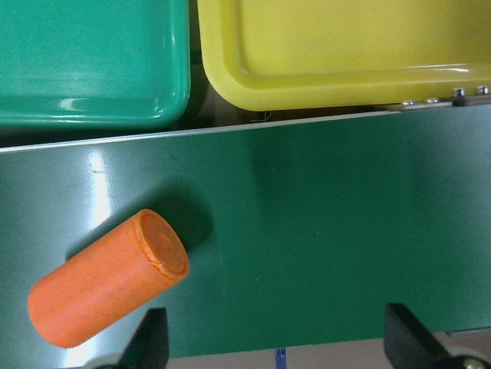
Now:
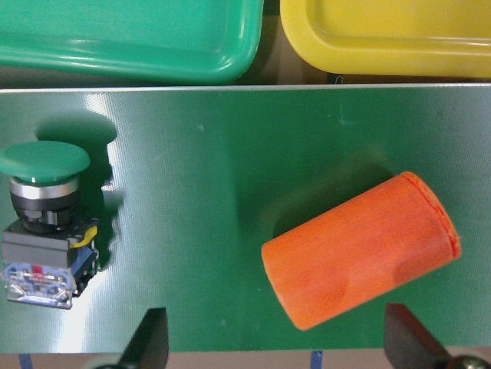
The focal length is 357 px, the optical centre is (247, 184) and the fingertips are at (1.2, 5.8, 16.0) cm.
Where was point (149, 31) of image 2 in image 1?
[100, 86]
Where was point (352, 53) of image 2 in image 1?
[268, 93]
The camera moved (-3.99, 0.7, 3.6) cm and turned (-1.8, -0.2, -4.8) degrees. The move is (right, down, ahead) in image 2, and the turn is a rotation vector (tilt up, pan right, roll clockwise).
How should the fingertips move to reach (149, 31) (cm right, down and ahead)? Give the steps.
Match in image 1: (100, 86)
Lens distortion: small
Without the rotation = (100, 86) rotated by (1.8, 0.2, 4.8) degrees = (109, 62)
Parallax in x = 109 - 149 = -40 px
Pixels from centre = 109 - 247 = -138 px
Depth = (focal length * move right - pixels from centre * move ahead) / parallax = (357 * (-3.99) - (-138) * 3.6) / (-40) = (-1424.43 - (-496.8)) / (-40) = -927.63 / (-40) = 23.2 cm
Right of the camera = (x - centre x) * depth / focal length = (149 - 247) * 23.2 / 357 = -6.4 cm
Down from the camera = (y - centre y) * depth / focal length = (31 - 184) * 23.2 / 357 = -9.9 cm
Offset = (right, down, depth) - fingertips = (-6.4, -9.9, 23.2) - (1.2, 5.8, 16.0) = (-7.6, -15.7, 7.2) cm
If I closed now, would that point be between the fingertips? no
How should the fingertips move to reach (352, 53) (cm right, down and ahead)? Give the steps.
Match in image 1: (268, 93)
Lens distortion: small
Without the rotation = (268, 93) rotated by (1.8, 0.2, 4.8) degrees = (278, 83)
Parallax in x = 278 - 352 = -74 px
Pixels from centre = 278 - 247 = 31 px
Depth = (focal length * move right - pixels from centre * move ahead) / parallax = (357 * (-3.99) - 31 * 3.6) / (-74) = (-1424.43 - 111.6) / (-74) = -1536.03 / (-74) = 20.8 cm
Right of the camera = (x - centre x) * depth / focal length = (352 - 247) * 20.8 / 357 = 6.1 cm
Down from the camera = (y - centre y) * depth / focal length = (53 - 184) * 20.8 / 357 = -7.6 cm
Offset = (right, down, depth) - fingertips = (6.1, -7.6, 20.8) - (1.2, 5.8, 16.0) = (4.9, -13.4, 4.8) cm
If I closed now, would that point be between the fingertips? no
